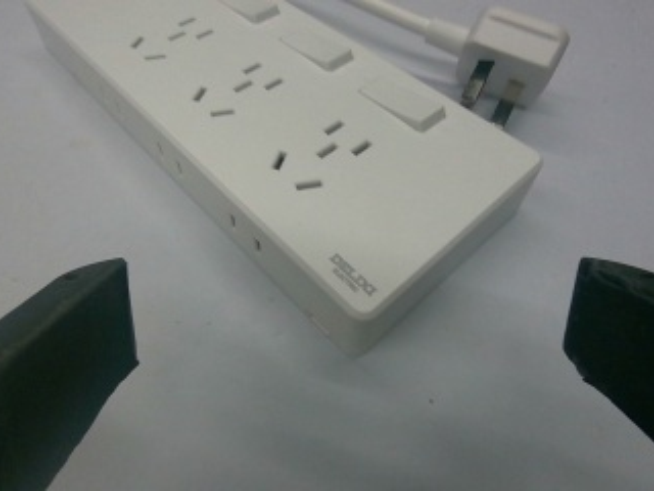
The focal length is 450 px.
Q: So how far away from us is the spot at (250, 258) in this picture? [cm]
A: approximately 14.6 cm
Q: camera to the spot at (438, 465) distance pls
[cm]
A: approximately 11.5 cm
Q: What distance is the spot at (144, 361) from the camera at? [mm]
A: approximately 126 mm
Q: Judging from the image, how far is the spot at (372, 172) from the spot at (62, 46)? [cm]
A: approximately 14.9 cm
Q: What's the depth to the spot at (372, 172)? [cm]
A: approximately 13.8 cm
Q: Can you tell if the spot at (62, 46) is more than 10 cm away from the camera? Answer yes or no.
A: yes
